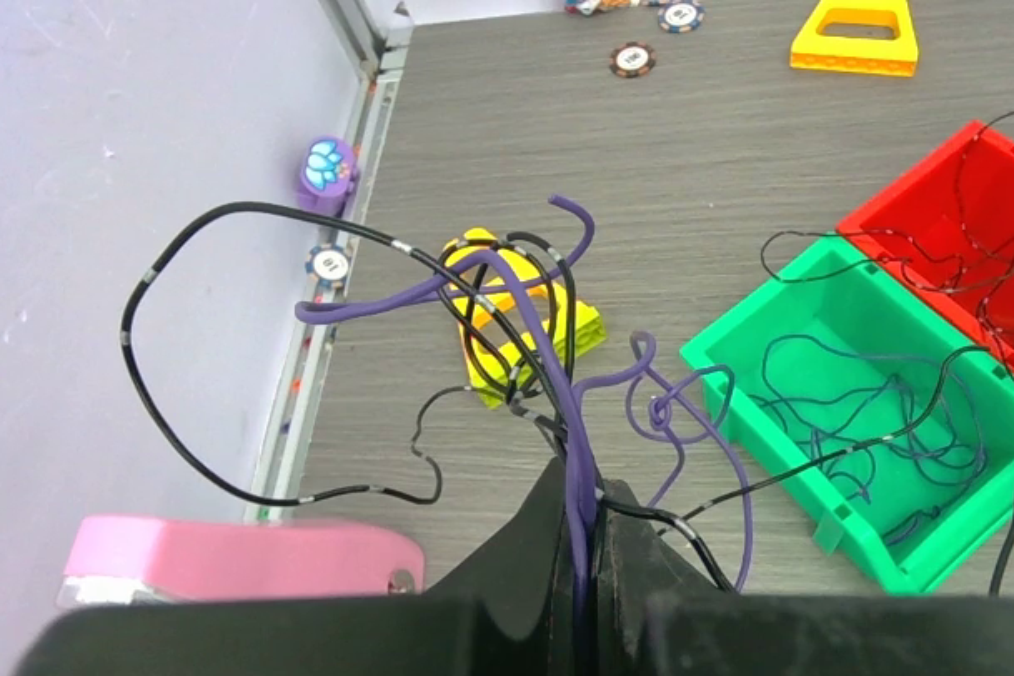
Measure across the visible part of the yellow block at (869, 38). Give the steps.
True span ≈ 9.0 cm
Edge pixels: (796, 38), (914, 38)
Span in pixels = 914 − 796 = 118 px
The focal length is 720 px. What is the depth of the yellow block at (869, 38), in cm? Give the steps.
Distance = focal length × true span ÷ span in pixels = 720 × 9.0 ÷ 118 = 54.9 cm
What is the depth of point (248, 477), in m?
0.55
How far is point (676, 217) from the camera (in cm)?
54.0
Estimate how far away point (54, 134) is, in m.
0.39
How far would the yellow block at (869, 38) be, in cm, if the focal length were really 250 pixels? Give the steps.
Distance = focal length × true span ÷ span in pixels = 250 × 9.0 ÷ 118 = 19.1 cm
